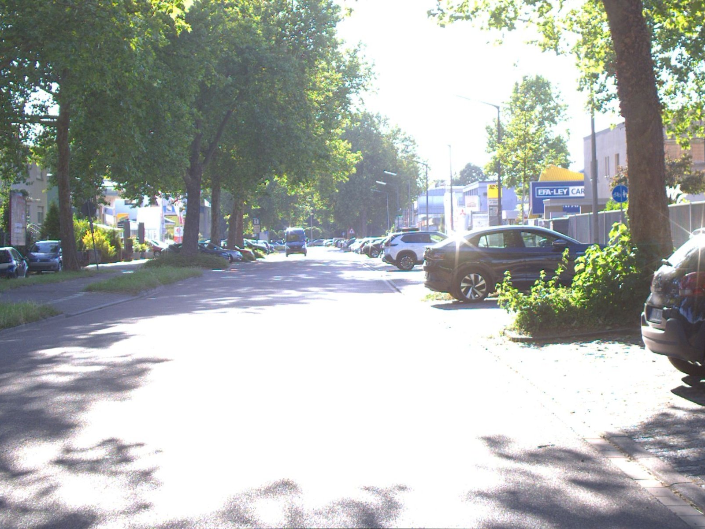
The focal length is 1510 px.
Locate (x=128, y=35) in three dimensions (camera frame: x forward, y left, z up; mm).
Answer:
(40355, 6007, 6077)

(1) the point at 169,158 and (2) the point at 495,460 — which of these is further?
(1) the point at 169,158

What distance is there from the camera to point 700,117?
53323 mm

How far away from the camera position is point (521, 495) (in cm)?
853

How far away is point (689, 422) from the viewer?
454 inches

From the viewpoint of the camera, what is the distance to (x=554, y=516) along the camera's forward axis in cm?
797

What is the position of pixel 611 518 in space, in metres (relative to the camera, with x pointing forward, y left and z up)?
(7.94, -1.36, -1.32)

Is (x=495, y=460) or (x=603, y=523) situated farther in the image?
(x=495, y=460)

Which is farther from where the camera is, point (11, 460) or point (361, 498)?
point (11, 460)

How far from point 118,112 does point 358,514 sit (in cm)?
4792

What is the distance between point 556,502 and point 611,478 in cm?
90

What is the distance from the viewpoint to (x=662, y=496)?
337 inches

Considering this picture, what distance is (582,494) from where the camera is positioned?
28.3ft

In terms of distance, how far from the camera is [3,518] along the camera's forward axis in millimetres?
7757

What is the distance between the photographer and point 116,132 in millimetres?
53996

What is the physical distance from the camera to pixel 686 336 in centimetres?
1312

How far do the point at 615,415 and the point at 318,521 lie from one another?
5189 mm

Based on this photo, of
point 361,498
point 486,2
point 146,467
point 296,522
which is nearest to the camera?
point 296,522

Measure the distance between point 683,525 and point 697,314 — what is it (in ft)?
18.4

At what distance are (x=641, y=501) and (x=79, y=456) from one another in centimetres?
372

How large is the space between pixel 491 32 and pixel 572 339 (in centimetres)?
784

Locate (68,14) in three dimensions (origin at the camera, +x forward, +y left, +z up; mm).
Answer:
(39728, 7491, 6545)

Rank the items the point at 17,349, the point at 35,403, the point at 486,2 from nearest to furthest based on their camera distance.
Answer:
1. the point at 35,403
2. the point at 17,349
3. the point at 486,2
